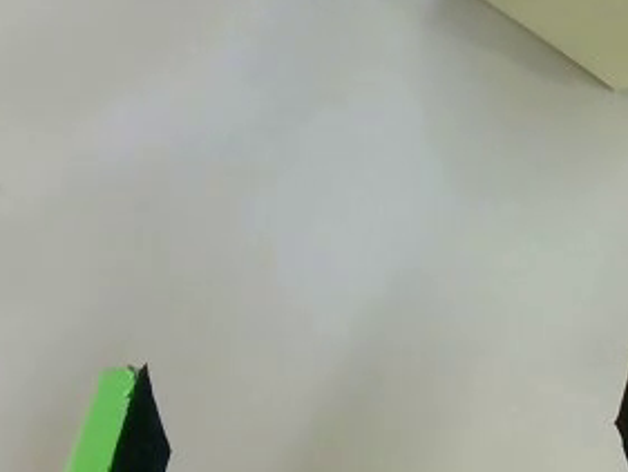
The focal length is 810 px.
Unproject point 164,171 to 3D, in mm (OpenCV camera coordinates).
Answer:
(-51, -22, 275)

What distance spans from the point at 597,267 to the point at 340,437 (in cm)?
12.0

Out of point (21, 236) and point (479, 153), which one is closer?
point (21, 236)

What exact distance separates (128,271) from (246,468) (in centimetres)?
8.1

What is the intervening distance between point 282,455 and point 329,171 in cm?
10.2

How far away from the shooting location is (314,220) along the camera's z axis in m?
0.285

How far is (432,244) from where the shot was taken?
0.964 ft

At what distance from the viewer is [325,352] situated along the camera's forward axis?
28.6 cm

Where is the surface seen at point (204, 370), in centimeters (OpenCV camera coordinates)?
(-3.8, 4.7, 27.7)

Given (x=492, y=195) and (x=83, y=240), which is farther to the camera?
(x=492, y=195)

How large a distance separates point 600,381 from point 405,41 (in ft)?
0.507

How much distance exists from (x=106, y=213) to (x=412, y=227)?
4.28 inches

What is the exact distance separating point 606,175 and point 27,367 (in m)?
0.230

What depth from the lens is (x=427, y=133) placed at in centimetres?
29.4

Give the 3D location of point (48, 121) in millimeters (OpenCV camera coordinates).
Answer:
(-92, -38, 267)

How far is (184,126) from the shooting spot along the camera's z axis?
27.6 cm

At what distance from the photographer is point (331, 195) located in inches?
11.27

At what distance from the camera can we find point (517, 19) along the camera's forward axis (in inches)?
11.44

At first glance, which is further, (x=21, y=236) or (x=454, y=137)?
(x=454, y=137)

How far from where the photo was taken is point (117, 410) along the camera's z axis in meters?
0.121

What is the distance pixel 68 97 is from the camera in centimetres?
26.8
